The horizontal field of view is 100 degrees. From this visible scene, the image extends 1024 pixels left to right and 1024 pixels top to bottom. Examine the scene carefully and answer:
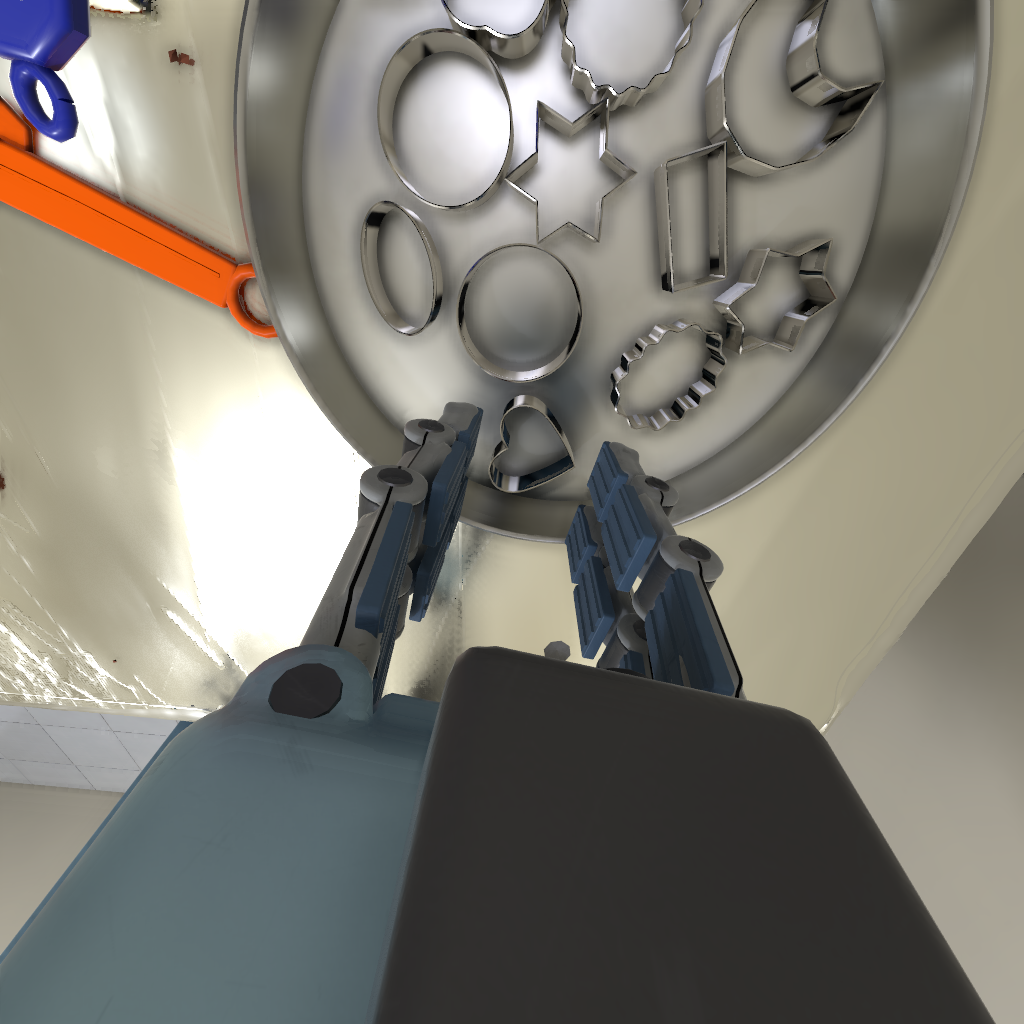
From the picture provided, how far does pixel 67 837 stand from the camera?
6.182ft

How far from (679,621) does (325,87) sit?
198 mm

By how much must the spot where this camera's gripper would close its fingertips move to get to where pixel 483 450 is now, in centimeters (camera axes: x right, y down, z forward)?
(-1.9, -2.8, 5.7)

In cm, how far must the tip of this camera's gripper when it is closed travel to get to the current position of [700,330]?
9.5

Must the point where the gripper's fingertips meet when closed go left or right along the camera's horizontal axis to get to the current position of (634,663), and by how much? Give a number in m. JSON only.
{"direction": "right", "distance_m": 0.026}

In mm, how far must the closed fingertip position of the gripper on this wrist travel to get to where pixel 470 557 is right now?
104

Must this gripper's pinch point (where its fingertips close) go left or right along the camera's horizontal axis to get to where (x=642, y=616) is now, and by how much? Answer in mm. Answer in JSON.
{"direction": "right", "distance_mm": 28}

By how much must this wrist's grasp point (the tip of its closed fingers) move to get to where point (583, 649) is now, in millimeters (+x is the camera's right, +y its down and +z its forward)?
(16, 43, -23)

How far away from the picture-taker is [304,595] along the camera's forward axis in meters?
0.268

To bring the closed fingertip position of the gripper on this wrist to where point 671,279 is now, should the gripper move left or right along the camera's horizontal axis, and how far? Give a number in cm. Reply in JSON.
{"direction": "right", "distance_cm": 5.2}

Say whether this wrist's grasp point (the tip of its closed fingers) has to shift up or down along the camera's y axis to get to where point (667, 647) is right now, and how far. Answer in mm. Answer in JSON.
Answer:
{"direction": "down", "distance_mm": 30}

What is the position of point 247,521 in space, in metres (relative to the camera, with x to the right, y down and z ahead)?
(-0.150, 0.005, 0.241)

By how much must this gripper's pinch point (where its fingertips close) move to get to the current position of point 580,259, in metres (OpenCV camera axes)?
(0.021, -0.095, 0.014)

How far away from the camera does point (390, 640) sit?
0.096m

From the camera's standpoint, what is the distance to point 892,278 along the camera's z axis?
0.486 ft

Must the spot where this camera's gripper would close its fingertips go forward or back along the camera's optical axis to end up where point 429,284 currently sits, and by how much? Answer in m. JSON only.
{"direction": "forward", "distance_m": 0.021}

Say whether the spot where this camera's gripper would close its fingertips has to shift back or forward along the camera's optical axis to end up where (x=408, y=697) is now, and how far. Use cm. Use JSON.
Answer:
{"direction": "back", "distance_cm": 9.3}

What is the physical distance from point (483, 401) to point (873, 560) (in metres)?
0.227

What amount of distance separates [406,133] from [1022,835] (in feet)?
1.906

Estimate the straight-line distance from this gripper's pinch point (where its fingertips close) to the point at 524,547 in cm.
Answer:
9.3
